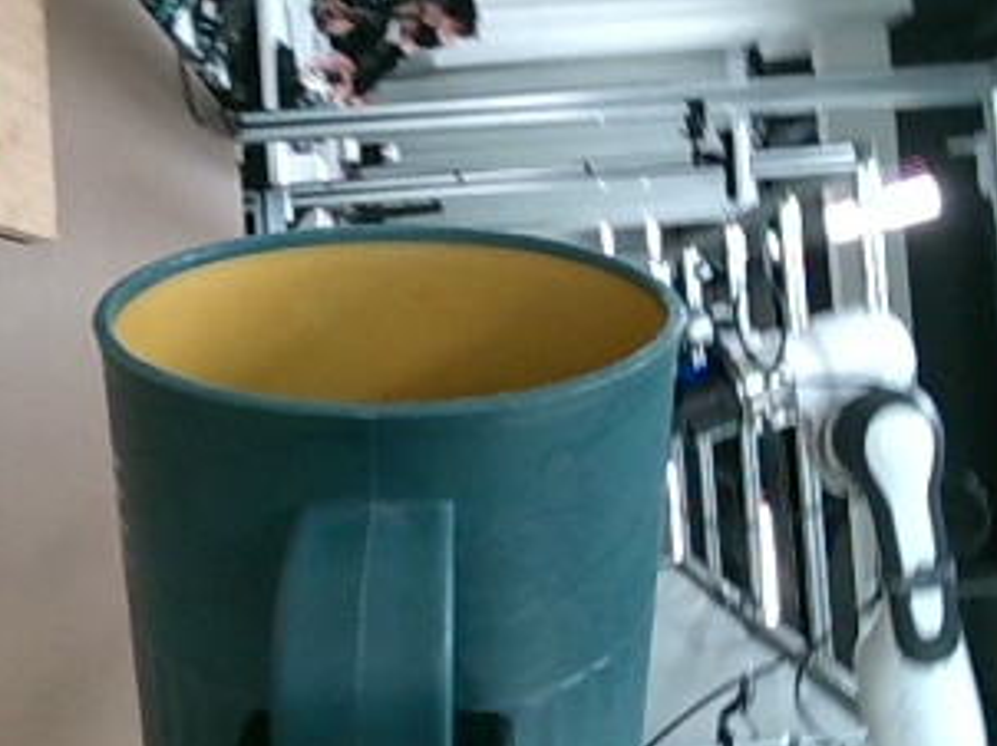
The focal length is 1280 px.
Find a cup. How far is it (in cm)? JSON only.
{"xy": [391, 437], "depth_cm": 14.1}
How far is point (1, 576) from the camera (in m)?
0.797
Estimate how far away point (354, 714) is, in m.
0.125
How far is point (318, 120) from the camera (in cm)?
189.5
